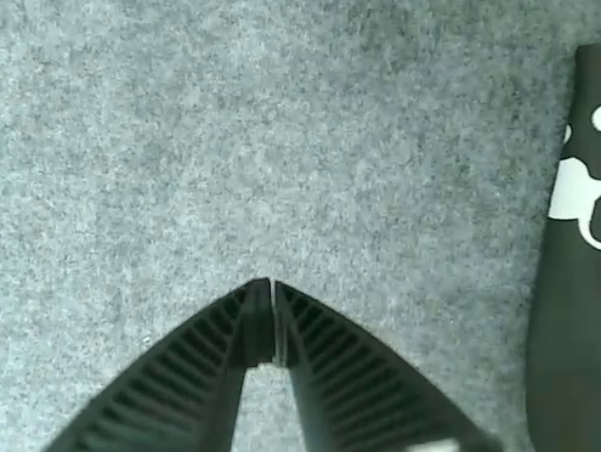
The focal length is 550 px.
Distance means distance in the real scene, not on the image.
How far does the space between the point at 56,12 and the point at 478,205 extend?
0.165 m

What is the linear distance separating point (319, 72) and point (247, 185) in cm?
4.9

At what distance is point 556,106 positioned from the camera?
19.5cm

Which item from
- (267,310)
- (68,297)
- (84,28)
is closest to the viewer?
(267,310)

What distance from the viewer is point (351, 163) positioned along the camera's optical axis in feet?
0.661

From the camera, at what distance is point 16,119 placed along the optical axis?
0.646 feet

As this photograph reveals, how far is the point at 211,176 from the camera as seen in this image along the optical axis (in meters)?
0.203

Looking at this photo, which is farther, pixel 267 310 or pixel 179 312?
pixel 179 312

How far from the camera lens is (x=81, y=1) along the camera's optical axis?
184 mm

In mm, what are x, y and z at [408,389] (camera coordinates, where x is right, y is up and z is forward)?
(18, -28, 95)

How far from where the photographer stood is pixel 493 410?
0.236 metres

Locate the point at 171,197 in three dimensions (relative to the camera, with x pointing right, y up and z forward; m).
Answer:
(-0.048, 0.011, 0.205)

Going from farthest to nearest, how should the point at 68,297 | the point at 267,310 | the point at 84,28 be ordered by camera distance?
the point at 68,297, the point at 84,28, the point at 267,310

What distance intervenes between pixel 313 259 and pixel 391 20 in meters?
0.092

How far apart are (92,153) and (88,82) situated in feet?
0.084

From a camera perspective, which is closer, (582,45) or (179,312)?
(582,45)

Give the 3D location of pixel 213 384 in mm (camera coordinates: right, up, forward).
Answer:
(-15, -28, 97)

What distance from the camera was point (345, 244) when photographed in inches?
8.34

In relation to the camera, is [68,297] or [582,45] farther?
[68,297]

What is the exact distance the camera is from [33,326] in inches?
8.80

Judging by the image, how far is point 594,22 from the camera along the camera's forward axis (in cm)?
18.6

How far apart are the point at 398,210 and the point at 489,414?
100 millimetres

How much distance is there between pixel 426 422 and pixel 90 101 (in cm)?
16.1
